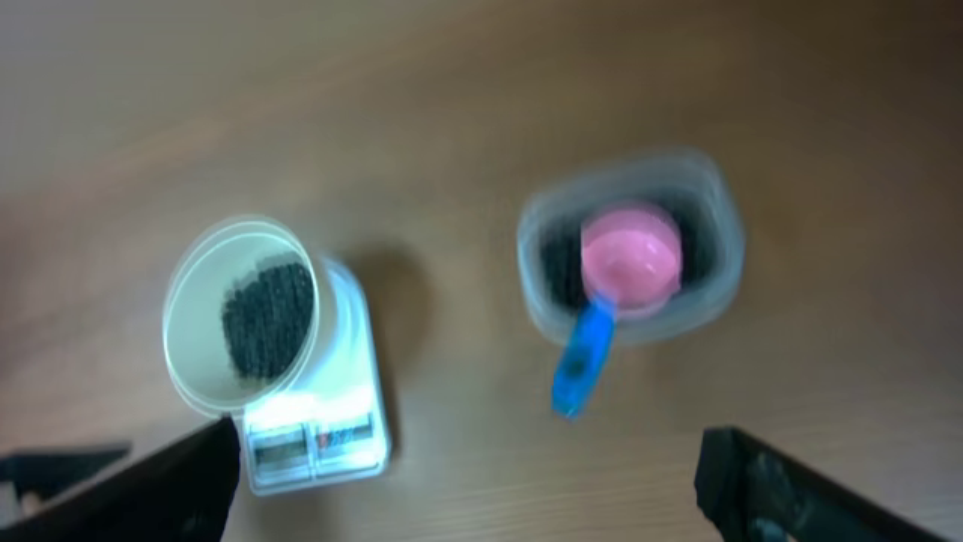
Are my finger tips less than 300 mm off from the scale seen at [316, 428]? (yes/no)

No

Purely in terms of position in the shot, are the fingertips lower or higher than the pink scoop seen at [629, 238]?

The fingertips are lower in the shot.

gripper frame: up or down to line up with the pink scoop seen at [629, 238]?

To aim directly at the pink scoop seen at [629, 238], the end effector must shift, in its own frame, down.

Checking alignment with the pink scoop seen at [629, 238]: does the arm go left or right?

With the gripper as reference, the pink scoop seen at [629, 238] sits to the right.

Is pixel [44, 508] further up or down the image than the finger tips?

Pixel [44, 508] is further down in the image.

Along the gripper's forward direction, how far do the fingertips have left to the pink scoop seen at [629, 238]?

In the gripper's forward direction, the gap from the tips to the pink scoop seen at [629, 238] measures 29.2 cm.

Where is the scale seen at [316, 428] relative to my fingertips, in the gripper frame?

The fingertips will meet the scale seen at [316, 428] after a gripper-frame move of 15.8 cm left, 26.6 cm down and 29.4 cm forward.

